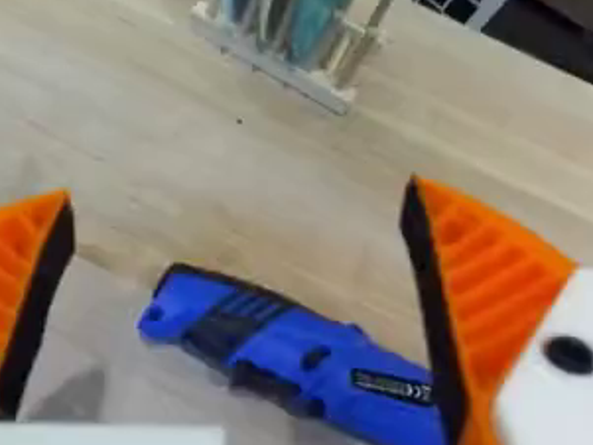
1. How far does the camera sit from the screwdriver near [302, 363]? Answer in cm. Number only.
37.0
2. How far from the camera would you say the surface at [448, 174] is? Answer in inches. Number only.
20.1
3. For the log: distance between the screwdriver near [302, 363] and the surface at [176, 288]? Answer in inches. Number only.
2.9
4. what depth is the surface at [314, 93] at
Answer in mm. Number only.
493
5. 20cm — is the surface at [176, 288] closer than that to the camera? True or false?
False
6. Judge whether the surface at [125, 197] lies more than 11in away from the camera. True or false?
True
